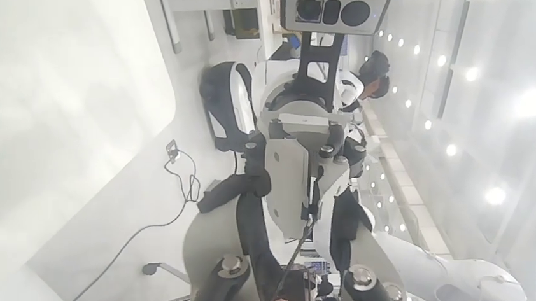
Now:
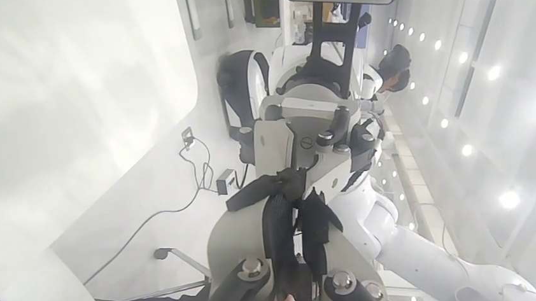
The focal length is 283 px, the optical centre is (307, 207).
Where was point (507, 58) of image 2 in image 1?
[484, 60]
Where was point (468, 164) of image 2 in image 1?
[453, 163]
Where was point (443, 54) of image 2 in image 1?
[422, 58]
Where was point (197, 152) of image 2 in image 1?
[182, 164]
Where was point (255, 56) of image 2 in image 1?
[237, 67]
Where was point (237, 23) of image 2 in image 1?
[217, 35]
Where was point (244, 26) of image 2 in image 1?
[225, 38]
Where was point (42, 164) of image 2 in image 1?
[14, 182]
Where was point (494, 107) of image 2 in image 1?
[475, 107]
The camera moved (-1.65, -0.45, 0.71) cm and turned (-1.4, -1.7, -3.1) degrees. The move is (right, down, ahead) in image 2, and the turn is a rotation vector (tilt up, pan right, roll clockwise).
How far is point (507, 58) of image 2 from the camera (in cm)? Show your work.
In image 1: (484, 60)
Lens distortion: small
Corrected for the turn = (484, 60) rotated by (1.4, 1.7, 3.1) degrees = (507, 58)
Parallax in x = 507 - 507 = 0 px, too small to triangulate
Estimated depth ≈ 448.7 cm
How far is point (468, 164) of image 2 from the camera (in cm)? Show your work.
In image 1: (453, 163)
Lens distortion: small
Corrected for the turn = (453, 163) rotated by (1.4, 1.7, 3.1) degrees = (467, 163)
Parallax in x = 467 - 468 = -1 px, too small to triangulate
Estimated depth ≈ 525.8 cm
